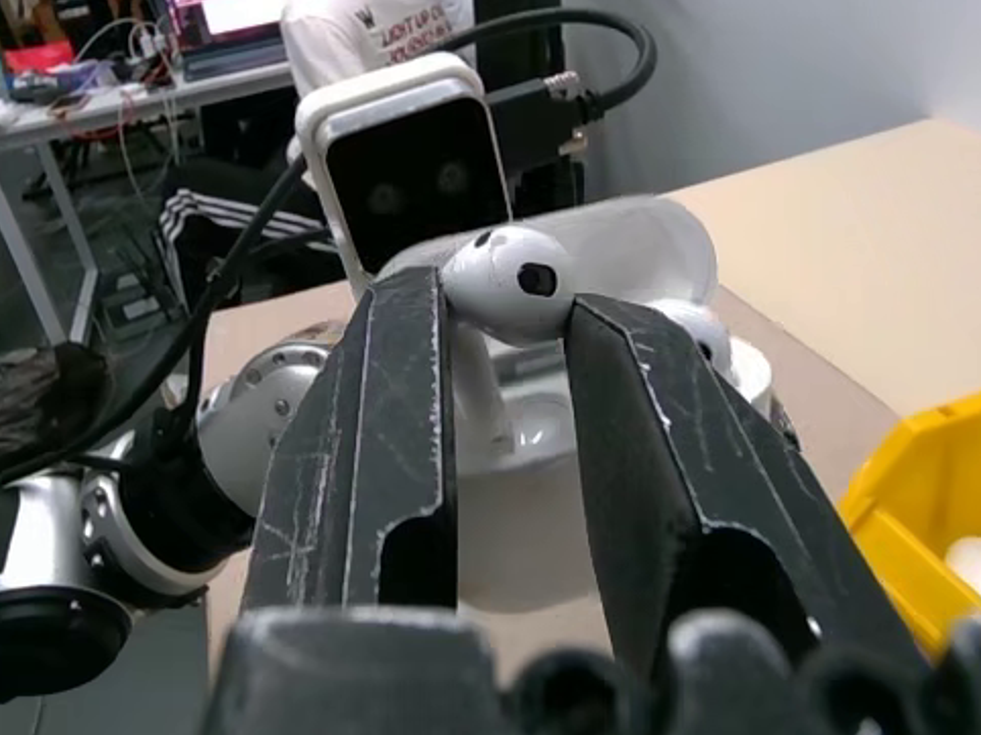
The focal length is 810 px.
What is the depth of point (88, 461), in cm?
30.0
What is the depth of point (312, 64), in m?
1.256
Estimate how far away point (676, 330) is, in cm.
8.0
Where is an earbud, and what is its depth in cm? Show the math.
Location: (503, 279)
Edges: (450, 259), (570, 305)
Size in pixels = √((570 - 450)² + (305 - 259)²) = 129 px
Actual size ≈ 1.6 cm
Depth = focal length · actual size / size in pixels = 810 · 1.6 / 129 = 10.0 cm
